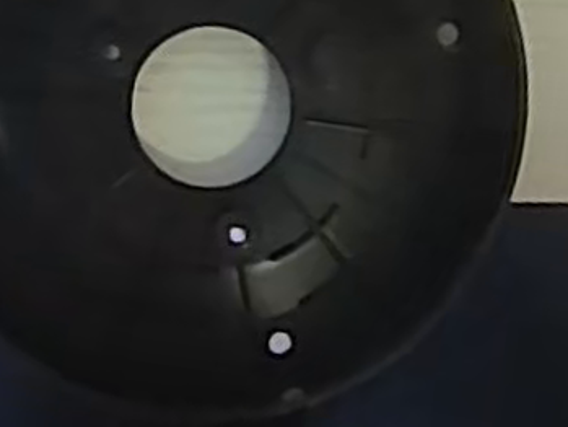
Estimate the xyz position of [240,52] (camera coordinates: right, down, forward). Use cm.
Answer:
(-1.1, -4.0, 29.2)

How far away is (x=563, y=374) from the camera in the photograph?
0.54m

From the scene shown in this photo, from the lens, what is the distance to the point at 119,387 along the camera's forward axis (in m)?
0.28

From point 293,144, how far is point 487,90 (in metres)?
0.05

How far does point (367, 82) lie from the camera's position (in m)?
0.29

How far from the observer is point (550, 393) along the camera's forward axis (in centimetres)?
53.8

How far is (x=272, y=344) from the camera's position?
11.53 inches

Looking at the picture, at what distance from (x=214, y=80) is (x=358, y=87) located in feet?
0.12

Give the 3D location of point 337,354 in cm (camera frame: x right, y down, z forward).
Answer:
(1.4, 3.6, 29.9)

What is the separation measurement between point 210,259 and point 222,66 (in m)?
0.05

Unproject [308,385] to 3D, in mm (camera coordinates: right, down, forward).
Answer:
(6, 43, 297)

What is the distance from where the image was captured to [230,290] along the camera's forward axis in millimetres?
289

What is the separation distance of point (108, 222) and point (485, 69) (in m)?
0.10

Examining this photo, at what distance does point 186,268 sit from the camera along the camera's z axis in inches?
11.25

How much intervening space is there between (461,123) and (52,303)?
0.366ft

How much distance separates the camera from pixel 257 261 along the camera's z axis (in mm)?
290

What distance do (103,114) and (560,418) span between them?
331 mm

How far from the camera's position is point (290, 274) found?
29.3cm
